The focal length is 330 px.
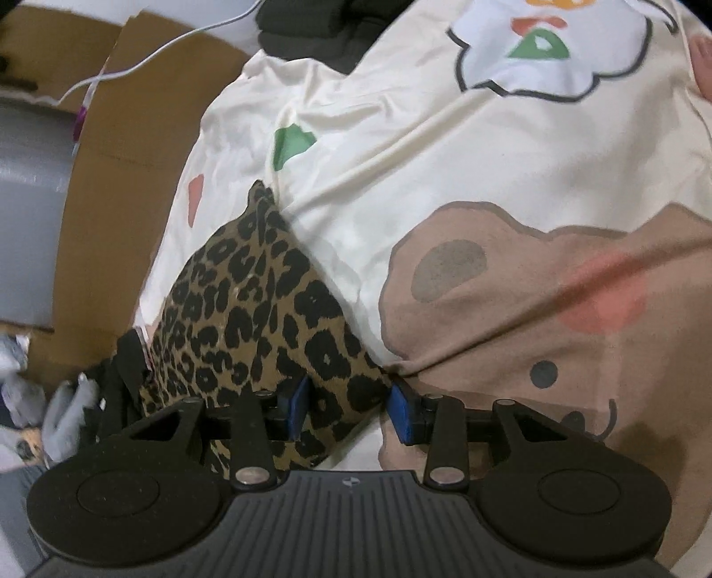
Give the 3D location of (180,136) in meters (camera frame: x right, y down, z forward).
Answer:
(-0.281, -0.273, 0.447)

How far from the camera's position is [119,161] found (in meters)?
0.43

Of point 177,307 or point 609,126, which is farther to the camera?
point 177,307

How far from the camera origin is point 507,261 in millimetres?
121

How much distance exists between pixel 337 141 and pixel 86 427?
2.638 feet

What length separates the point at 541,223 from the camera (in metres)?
0.11

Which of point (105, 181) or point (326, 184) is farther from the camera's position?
point (105, 181)

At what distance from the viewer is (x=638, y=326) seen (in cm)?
8.5

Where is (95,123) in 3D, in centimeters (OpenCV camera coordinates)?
(-40.8, -28.6, 35.4)

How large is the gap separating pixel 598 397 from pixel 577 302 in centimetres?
3.5

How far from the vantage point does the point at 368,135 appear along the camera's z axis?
0.18m

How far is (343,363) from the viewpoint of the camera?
0.489 feet

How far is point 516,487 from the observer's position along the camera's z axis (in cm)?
5.0

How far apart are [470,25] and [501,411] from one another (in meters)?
0.20

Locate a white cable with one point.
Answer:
(147, 59)

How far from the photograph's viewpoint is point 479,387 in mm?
123

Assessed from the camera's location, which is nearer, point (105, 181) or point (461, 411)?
point (461, 411)

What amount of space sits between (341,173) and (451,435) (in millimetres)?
167
